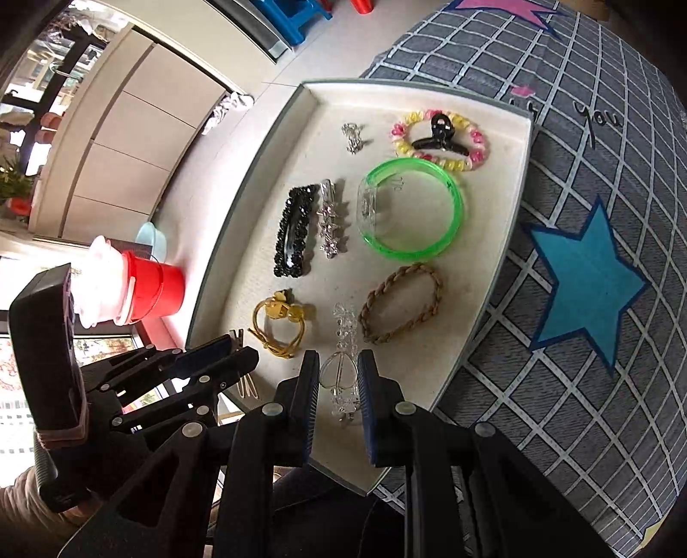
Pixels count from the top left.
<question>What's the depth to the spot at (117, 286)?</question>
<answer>31.3 in</answer>
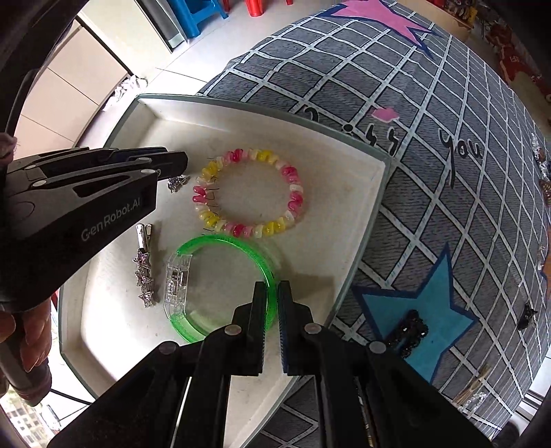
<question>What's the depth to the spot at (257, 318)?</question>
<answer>3.3 in</answer>
